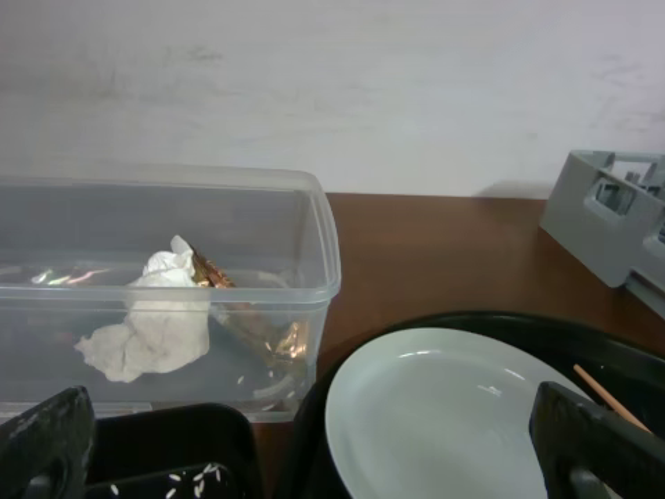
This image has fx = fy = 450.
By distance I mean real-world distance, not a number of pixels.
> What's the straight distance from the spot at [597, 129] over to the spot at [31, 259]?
Roughly 732 mm.
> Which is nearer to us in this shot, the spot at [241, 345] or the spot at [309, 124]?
The spot at [241, 345].
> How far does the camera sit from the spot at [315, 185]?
Roughly 388 mm.
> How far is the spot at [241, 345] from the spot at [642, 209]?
Roughly 427 mm.
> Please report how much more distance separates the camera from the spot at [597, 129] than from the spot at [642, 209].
Roughly 199 mm.
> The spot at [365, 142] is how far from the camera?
Roughly 610 mm.
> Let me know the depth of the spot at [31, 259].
Roughly 404 mm.
